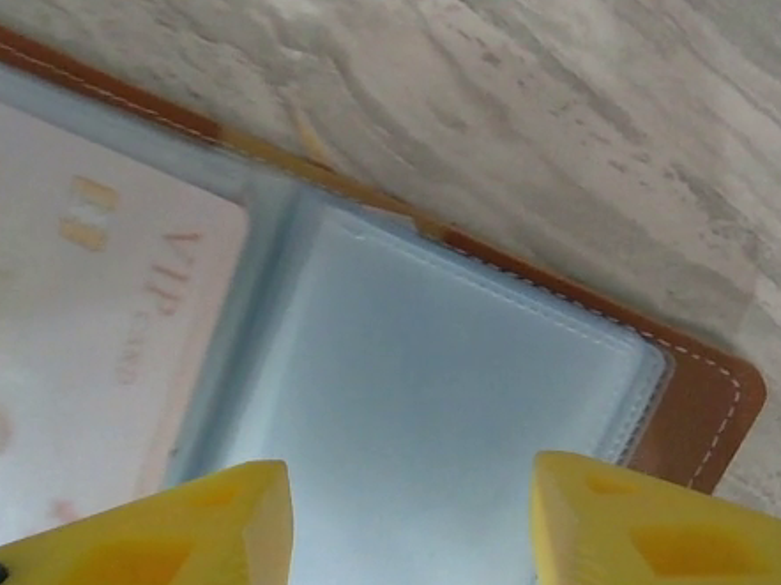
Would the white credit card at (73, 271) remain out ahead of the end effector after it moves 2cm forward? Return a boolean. true
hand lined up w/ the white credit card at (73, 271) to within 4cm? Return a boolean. false
